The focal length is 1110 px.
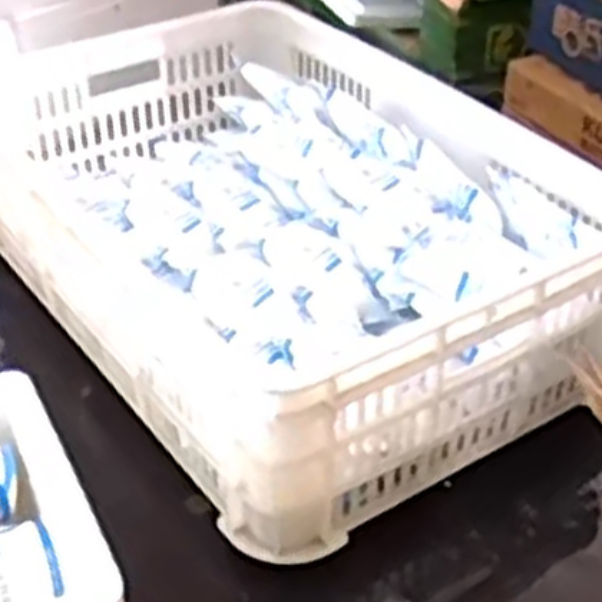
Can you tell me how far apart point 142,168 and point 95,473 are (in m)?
0.351

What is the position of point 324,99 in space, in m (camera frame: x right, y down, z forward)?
(0.025, -0.211, 1.149)

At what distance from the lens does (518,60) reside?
1442 millimetres

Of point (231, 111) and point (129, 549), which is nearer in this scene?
point (129, 549)

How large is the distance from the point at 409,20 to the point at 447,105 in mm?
588

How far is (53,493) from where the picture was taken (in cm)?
73.5

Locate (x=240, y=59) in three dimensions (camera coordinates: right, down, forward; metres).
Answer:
(-0.069, -0.271, 1.230)

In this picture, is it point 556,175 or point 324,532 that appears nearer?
point 324,532

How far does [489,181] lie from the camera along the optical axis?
1.015 m

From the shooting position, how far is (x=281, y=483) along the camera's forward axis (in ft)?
2.591

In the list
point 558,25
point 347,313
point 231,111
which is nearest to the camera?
point 347,313

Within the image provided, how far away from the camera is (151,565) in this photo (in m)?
0.958

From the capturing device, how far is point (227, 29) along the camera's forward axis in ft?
3.972

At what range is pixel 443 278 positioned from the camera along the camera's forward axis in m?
0.923

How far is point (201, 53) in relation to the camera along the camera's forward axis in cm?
122.5

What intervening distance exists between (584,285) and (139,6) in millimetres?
725

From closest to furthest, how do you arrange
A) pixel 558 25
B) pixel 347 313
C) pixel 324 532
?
pixel 324 532, pixel 347 313, pixel 558 25

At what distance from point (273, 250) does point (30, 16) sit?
0.479 m

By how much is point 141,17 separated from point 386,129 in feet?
1.418

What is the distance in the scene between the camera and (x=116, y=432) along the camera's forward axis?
0.996 meters

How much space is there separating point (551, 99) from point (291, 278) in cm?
54.0

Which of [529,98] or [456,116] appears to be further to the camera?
[529,98]

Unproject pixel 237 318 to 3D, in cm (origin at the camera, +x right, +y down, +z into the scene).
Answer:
(-5.3, 1.5, 93.2)
